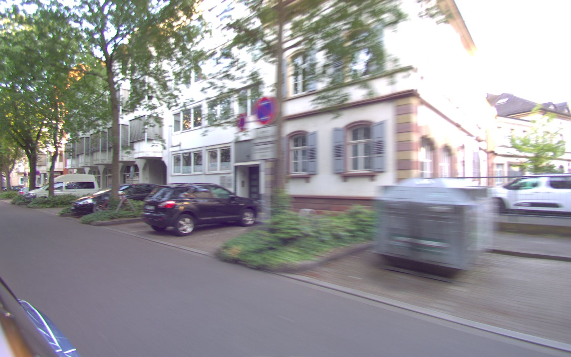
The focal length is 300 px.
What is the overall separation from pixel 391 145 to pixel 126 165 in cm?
2365

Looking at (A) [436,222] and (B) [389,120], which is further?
(B) [389,120]

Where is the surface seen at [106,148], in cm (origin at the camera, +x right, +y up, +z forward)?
(-1522, 247, 2593)

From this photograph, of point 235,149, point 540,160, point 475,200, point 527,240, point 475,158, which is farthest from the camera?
point 540,160

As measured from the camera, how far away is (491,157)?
26.9m

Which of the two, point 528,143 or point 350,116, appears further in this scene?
point 528,143

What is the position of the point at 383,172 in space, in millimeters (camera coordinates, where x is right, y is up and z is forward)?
(3717, 165, 10732)

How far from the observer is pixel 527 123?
1249 inches

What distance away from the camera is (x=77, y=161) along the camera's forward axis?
33977mm

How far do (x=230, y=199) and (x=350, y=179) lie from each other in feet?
15.5

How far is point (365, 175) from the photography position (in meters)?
11.2

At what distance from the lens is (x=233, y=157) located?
20.2 m

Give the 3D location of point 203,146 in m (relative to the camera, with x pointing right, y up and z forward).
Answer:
(-4.84, 1.88, 18.45)

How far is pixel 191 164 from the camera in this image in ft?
63.3

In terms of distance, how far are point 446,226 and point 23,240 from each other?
10323 millimetres

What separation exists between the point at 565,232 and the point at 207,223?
395 inches

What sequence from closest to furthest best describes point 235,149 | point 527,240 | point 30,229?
point 527,240 < point 30,229 < point 235,149

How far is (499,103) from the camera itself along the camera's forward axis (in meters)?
38.5

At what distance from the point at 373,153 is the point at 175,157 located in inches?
596

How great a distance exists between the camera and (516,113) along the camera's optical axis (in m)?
33.5

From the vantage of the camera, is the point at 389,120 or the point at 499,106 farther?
the point at 499,106

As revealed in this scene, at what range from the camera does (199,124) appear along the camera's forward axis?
20.0m

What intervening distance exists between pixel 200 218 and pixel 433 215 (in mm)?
6891
